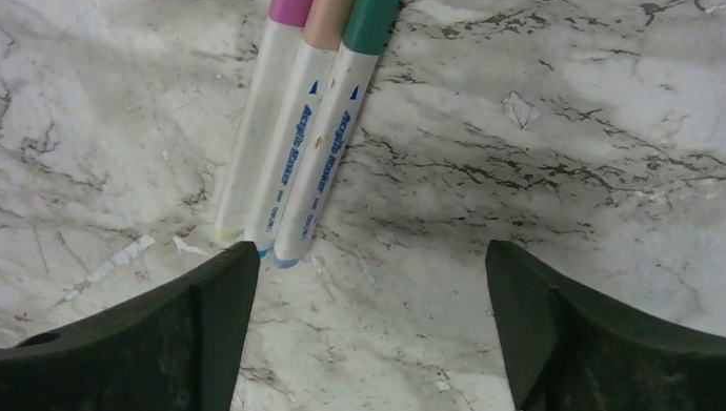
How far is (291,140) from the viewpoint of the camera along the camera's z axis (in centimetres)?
15.9

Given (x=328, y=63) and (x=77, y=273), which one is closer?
(x=328, y=63)

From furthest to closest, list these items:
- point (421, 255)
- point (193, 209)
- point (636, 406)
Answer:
point (193, 209) > point (421, 255) > point (636, 406)

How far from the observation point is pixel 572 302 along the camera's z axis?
90 mm

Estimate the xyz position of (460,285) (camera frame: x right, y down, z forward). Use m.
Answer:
(0.037, 0.030, 0.172)

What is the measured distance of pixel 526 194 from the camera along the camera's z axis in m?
0.15

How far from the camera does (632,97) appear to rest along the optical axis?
124mm

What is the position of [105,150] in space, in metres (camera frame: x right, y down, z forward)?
(-0.112, -0.024, 0.206)

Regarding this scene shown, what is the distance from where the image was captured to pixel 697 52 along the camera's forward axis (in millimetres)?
114

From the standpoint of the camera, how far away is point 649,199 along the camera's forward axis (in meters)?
0.13

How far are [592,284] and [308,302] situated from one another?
0.12 meters

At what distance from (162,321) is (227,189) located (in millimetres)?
93

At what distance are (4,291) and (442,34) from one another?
0.30m

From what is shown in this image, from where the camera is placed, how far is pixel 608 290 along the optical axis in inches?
5.97

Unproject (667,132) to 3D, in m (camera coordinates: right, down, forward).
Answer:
(0.088, -0.021, 0.125)

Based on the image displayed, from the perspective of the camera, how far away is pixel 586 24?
0.397ft

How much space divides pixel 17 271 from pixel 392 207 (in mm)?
235

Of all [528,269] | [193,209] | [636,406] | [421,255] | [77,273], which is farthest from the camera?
[77,273]

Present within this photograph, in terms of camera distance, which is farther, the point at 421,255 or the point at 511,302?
the point at 421,255

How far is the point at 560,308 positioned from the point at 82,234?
0.766ft

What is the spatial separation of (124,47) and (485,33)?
0.449 feet

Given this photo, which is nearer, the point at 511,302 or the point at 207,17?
the point at 511,302

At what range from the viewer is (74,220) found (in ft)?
0.77
